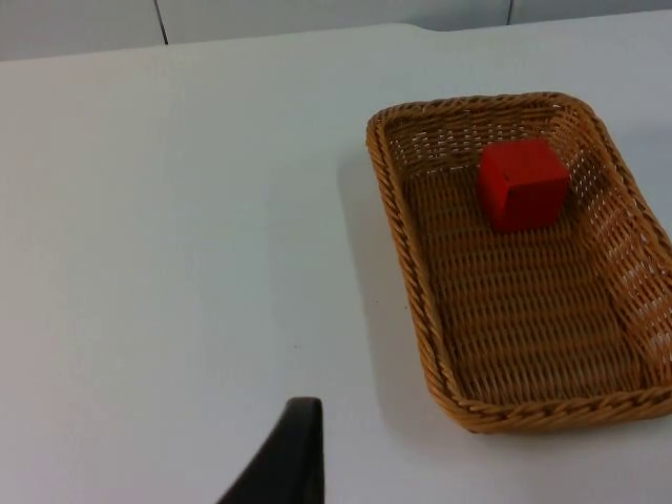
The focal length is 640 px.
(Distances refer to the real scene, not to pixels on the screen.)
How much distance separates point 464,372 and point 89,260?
1.011 feet

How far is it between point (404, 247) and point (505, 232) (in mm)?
112

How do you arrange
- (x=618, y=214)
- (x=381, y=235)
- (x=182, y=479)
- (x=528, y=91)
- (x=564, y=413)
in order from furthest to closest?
(x=528, y=91), (x=381, y=235), (x=618, y=214), (x=182, y=479), (x=564, y=413)

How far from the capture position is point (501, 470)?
15.89 inches

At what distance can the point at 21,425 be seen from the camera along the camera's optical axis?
430 mm

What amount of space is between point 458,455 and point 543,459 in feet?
0.173

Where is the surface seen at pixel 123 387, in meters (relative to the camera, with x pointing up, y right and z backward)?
(-0.086, -0.149, -0.447)

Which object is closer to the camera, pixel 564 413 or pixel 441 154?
pixel 564 413

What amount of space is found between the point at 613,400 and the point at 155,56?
0.586 metres

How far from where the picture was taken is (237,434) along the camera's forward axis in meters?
0.423

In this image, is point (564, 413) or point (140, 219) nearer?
point (564, 413)

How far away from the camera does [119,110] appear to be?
2.138 feet

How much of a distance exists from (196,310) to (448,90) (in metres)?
0.352

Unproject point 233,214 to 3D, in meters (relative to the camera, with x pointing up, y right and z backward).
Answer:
(0.042, -0.091, -0.553)

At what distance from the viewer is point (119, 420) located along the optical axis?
0.431 metres

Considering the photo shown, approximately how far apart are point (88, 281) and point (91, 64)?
0.315m

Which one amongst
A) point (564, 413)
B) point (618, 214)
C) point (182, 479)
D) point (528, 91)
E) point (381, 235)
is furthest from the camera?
point (528, 91)

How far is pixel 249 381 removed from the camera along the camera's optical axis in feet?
1.467

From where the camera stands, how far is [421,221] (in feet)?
1.721

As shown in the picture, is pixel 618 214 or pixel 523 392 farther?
pixel 618 214

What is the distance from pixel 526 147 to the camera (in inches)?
19.67

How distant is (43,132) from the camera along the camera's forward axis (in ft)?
2.072

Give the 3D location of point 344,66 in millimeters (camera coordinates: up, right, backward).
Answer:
(212, 5, -695)
